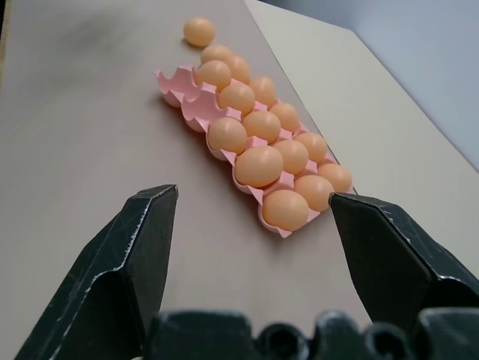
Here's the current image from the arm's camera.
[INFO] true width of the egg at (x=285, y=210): 4.1 cm
